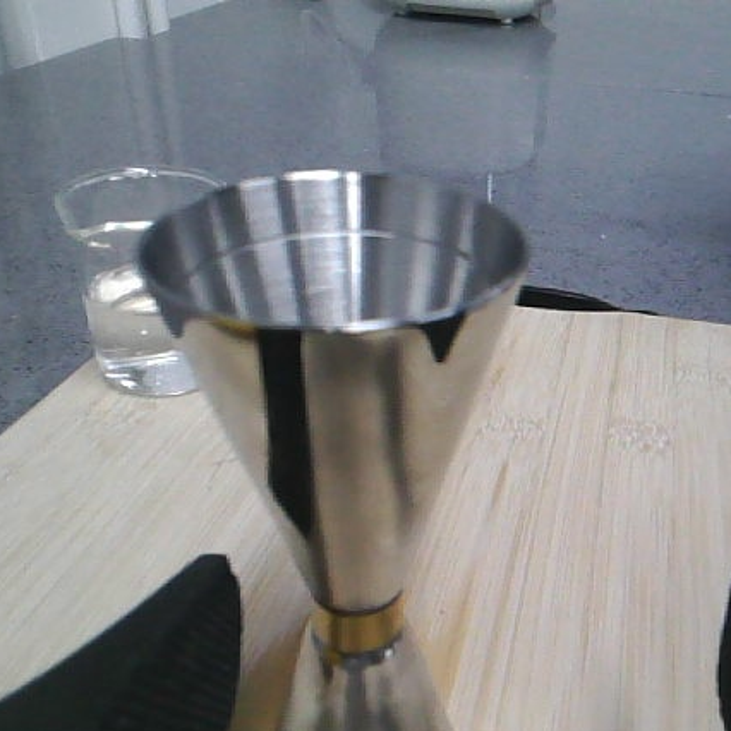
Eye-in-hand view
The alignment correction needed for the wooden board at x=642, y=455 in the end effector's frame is 0.050 m to the right and 0.043 m down.
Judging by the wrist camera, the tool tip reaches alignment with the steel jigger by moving up.
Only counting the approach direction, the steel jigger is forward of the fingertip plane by 0.019 m.
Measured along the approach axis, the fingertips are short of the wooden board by 0.139 m.
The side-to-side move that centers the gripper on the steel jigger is 0.021 m to the left.
